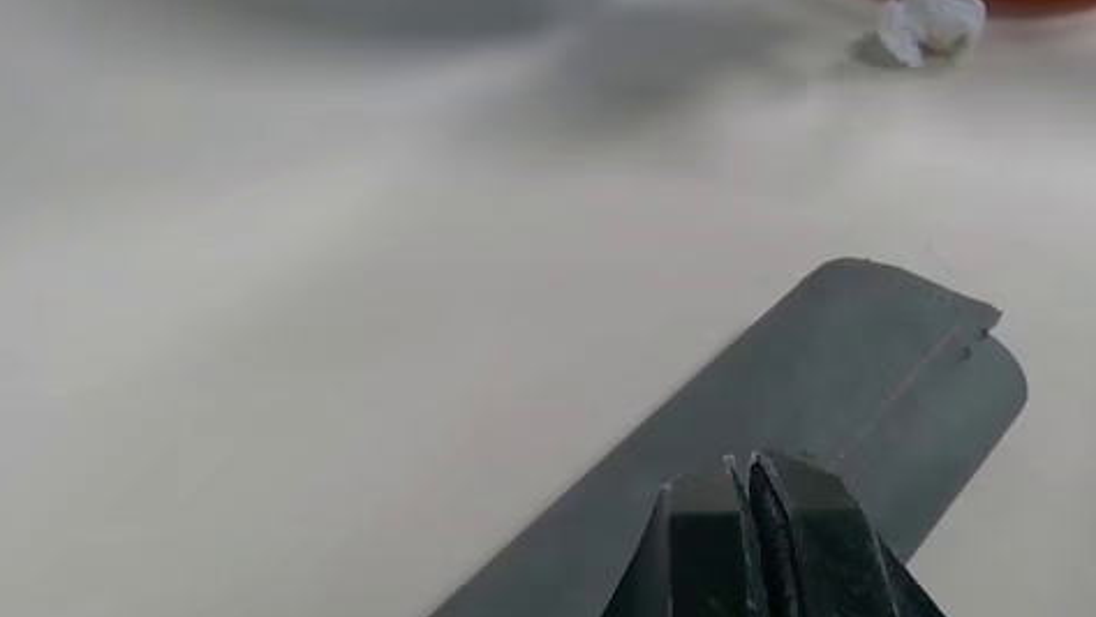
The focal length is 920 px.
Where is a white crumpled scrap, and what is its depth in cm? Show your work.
Pixel: (930, 19)
Edges: (879, 24), (983, 24)
Span in pixels = 983 - 879 = 104 px
True span ~ 4.1 cm
Distance from the camera = focal length * true span / span in pixels = 920 * 4.1 / 104 = 36.3 cm
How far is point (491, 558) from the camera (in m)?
0.195
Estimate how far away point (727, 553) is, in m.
0.072
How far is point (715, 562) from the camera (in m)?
0.070
